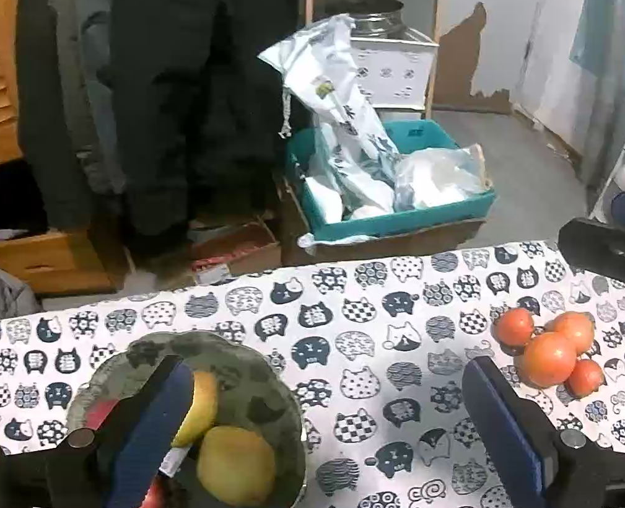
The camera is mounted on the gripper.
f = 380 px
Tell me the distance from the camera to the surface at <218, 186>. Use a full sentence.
From the lens, the surface at <218, 186> is about 68.4 cm away.
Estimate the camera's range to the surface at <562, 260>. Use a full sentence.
Seen from the camera, the surface at <562, 260> lies at a depth of 47.9 cm.
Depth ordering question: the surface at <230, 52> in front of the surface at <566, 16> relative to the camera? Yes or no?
Yes.
